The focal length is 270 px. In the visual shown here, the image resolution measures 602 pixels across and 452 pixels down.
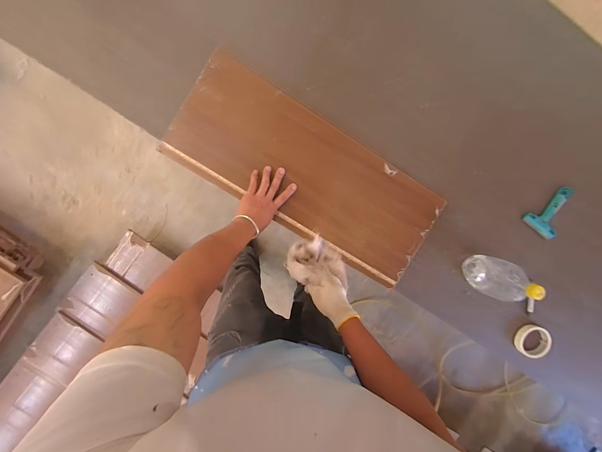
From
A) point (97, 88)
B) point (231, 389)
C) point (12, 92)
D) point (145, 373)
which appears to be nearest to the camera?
point (145, 373)

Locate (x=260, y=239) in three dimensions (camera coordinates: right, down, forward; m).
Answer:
(-0.200, 0.067, 1.323)

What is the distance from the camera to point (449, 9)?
674 millimetres

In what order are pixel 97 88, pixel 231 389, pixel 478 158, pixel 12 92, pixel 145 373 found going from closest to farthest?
pixel 145 373
pixel 231 389
pixel 97 88
pixel 478 158
pixel 12 92

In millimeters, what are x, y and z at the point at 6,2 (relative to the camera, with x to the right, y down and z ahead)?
(-608, -460, 558)

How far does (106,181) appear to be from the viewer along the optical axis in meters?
1.24

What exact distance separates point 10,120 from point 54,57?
980 mm

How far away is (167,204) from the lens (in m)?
1.28

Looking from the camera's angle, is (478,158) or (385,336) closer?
(478,158)

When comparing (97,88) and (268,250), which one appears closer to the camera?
(97,88)

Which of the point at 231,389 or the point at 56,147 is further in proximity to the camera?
the point at 56,147

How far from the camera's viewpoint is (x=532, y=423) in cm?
154.3

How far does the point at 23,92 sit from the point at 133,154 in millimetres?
526

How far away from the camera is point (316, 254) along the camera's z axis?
680mm

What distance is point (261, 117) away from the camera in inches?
26.01

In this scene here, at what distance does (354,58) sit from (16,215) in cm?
150.8

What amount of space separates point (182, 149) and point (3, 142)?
3.791 feet

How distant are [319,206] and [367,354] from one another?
0.35 m

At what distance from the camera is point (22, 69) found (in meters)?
1.17

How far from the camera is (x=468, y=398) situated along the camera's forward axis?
1.45 metres

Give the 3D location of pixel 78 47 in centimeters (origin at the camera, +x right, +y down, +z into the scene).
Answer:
(-47.0, -37.7, 57.2)

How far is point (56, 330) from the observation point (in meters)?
1.12

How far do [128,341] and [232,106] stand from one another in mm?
552
